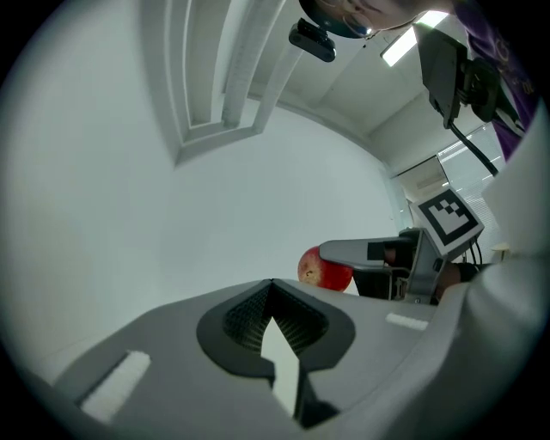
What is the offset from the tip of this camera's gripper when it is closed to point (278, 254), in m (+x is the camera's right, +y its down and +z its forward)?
(0.011, 0.136, 0.573)

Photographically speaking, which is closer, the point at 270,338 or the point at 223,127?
the point at 270,338

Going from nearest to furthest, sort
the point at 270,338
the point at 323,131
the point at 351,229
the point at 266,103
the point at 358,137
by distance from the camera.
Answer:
the point at 270,338, the point at 266,103, the point at 351,229, the point at 323,131, the point at 358,137

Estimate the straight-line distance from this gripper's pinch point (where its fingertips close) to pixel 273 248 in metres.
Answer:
0.580

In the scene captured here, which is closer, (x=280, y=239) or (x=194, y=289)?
(x=194, y=289)

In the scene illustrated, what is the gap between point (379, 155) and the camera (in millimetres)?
2012

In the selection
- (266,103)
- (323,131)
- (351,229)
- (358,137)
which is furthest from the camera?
(358,137)

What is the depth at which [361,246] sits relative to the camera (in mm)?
118

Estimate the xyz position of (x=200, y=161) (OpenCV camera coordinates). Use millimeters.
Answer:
(-421, -331, 636)

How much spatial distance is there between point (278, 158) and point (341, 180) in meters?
0.616

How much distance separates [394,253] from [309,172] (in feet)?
3.024

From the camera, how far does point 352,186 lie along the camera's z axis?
1.110 m

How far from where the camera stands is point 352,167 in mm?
1216

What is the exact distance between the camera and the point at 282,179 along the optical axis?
2.654ft

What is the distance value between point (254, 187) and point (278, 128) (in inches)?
24.03

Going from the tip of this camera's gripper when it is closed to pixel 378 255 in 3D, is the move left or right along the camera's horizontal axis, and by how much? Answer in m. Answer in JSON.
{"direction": "right", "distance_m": 0.092}

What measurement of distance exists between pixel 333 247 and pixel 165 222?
0.693 m

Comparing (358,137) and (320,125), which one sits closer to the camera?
(320,125)

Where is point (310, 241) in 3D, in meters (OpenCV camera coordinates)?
(0.218, 0.133, 0.780)

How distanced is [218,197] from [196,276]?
1.314 ft

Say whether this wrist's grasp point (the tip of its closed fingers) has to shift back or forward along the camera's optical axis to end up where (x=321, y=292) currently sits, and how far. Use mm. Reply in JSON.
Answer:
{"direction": "back", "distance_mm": 29}

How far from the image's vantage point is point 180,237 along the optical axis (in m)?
0.521

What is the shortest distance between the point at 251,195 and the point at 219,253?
1.144ft

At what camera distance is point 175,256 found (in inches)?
19.48

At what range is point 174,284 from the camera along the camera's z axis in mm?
463

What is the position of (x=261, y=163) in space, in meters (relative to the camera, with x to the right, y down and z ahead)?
(-0.087, -0.354, 0.779)

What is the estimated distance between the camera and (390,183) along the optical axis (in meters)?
1.650
